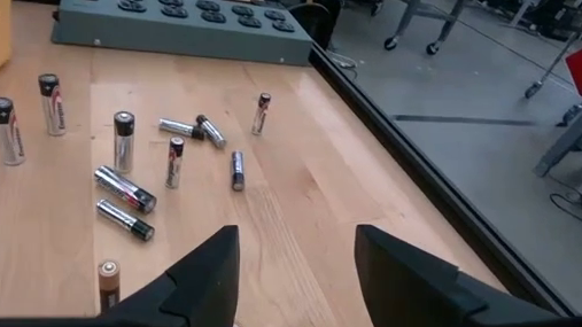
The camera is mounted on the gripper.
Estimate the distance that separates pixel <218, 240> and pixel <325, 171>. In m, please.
0.275 m

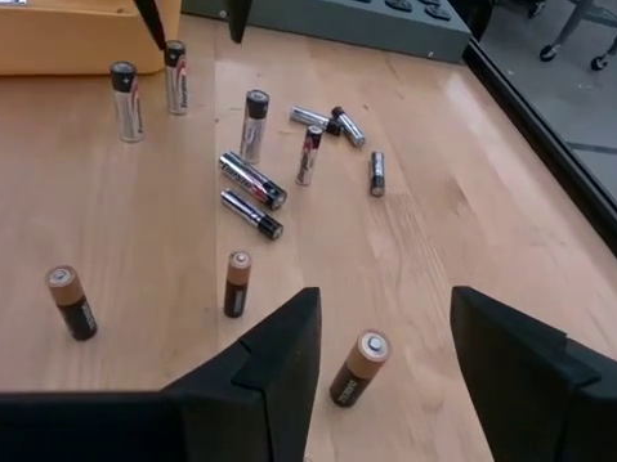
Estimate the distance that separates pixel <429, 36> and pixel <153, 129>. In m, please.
0.330 m

